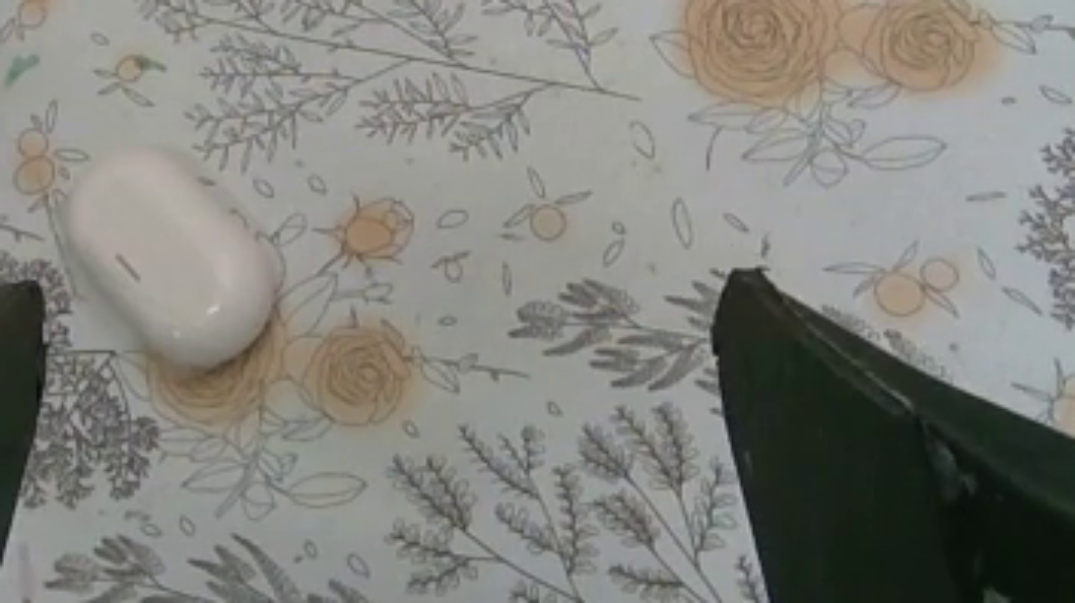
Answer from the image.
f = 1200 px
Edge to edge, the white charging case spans 3.8cm.
